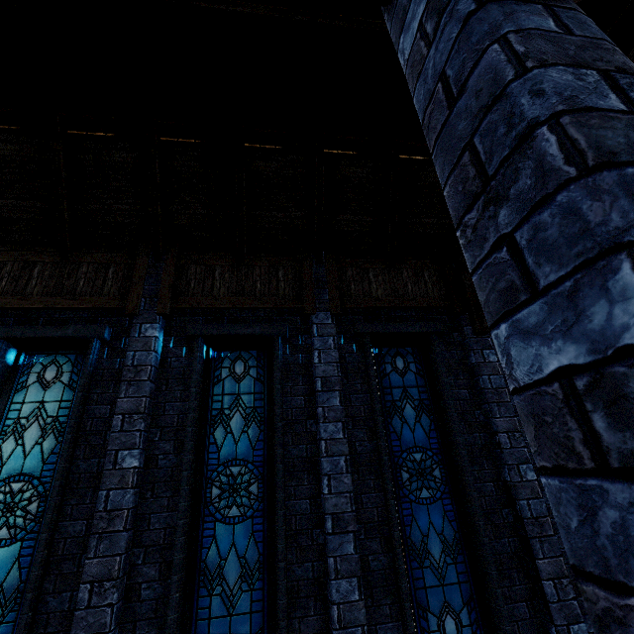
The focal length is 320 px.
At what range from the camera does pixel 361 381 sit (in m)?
5.61

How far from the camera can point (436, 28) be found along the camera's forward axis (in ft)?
4.27

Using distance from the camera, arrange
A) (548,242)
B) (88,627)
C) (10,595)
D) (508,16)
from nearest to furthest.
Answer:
(548,242) < (508,16) < (88,627) < (10,595)

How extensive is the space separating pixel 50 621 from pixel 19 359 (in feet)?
12.1

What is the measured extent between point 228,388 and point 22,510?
3.12 metres

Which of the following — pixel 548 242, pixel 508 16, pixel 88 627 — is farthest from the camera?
pixel 88 627

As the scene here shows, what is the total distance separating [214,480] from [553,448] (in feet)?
16.7

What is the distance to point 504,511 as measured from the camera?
499 centimetres

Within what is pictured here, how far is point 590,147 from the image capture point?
738 mm

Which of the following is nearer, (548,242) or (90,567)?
(548,242)

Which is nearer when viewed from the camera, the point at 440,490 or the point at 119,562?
the point at 119,562

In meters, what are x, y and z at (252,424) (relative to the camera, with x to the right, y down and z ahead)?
(-1.08, 1.79, 5.28)

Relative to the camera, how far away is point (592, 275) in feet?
2.22

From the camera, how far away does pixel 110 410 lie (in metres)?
4.87

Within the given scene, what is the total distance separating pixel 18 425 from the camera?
483 centimetres

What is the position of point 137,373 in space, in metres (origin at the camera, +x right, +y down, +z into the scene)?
(-2.78, 0.88, 4.90)

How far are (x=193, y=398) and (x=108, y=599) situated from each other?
2.46 meters

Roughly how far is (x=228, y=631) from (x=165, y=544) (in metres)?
1.37

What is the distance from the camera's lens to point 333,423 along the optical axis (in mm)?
4965

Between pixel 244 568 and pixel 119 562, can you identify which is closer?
pixel 119 562

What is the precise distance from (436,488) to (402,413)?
4.16 feet

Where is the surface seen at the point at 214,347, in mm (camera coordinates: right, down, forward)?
(-1865, 550, 5766)

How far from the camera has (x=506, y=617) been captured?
4.30 m
